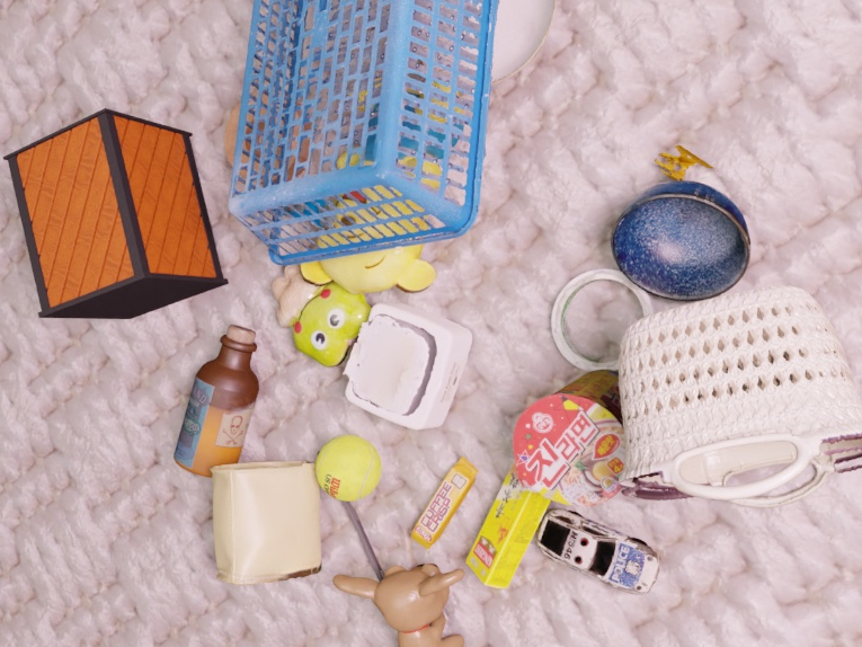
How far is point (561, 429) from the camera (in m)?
0.837
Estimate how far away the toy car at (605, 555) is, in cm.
93.2
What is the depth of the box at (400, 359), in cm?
98.3
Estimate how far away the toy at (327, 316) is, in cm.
104.6
